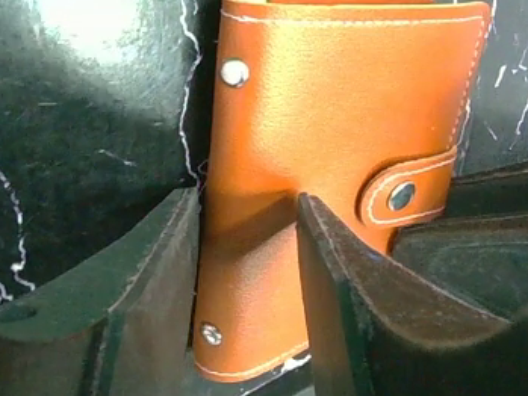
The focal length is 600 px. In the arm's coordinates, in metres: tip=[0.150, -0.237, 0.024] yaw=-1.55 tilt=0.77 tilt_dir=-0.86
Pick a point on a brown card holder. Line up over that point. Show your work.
Brown card holder: at (342, 88)
Going straight down, the gripper lands at: (244, 207)
Gap right in the picture ≈ 0.021 m
Gap up in the picture ≈ 0.031 m
Picture right, in the arm's axes = (cos(yaw), sin(yaw)) = (cos(-1.55), sin(-1.55)) = (0.021, -1.000)
Picture up, in the arm's axes = (-sin(yaw), cos(yaw)) = (1.000, 0.021)
Move = gap right · picture right + gap up · picture up = 0.021 · (0.021, -1.000) + 0.031 · (1.000, 0.021) = (0.031, -0.020) m
Goal = tip + move = (0.150, -0.237) + (0.031, -0.020) = (0.181, -0.257) m
Distance to move = √(0.031² + (-0.020)²) = 0.037 m
Lined up before moving (within 0.02 m)? 0.037 ≥ 0.02, so no
